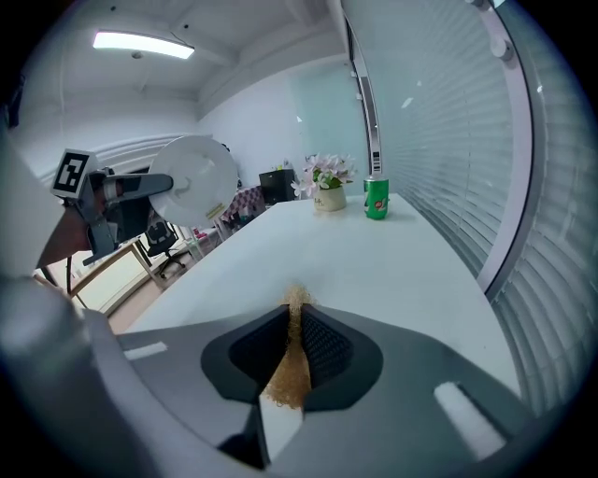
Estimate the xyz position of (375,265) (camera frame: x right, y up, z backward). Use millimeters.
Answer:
(129, -50, -217)

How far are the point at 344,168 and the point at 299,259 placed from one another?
31.8 centimetres

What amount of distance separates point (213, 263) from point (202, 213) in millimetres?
173

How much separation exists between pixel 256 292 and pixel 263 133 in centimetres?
258.4

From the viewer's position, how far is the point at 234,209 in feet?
5.761

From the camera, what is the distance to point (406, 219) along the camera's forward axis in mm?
324

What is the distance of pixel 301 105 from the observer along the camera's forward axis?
1602 millimetres

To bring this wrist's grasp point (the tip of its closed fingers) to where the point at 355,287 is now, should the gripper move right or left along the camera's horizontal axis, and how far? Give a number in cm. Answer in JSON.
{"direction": "right", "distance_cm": 9.0}

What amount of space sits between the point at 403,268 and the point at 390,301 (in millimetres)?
71

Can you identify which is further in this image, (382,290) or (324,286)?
(324,286)

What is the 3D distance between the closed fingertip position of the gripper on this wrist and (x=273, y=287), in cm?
12.6

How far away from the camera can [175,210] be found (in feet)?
0.599

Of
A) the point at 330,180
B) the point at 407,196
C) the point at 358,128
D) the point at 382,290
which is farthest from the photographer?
the point at 358,128

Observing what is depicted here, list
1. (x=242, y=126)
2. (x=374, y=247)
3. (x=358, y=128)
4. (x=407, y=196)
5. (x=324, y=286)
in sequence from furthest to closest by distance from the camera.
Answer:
(x=242, y=126)
(x=358, y=128)
(x=407, y=196)
(x=374, y=247)
(x=324, y=286)

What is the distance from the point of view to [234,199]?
1723 millimetres

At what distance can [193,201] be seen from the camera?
0.199 m

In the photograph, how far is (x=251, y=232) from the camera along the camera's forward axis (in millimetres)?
454

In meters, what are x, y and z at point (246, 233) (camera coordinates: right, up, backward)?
(-0.178, 0.006, -0.460)

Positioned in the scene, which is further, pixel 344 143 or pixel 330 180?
pixel 344 143

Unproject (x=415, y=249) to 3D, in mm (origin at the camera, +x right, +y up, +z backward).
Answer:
(222, -27, -222)

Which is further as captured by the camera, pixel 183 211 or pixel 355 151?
pixel 355 151

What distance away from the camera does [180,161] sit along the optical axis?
173mm

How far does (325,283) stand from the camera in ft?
0.685

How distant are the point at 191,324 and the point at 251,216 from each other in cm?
259.4

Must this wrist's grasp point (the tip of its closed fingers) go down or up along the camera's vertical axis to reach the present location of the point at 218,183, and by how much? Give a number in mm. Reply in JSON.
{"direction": "up", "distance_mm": 141}

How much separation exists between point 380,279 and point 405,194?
0.642 m

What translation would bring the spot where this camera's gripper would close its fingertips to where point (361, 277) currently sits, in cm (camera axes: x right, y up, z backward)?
(10.4, -1.2, -9.6)
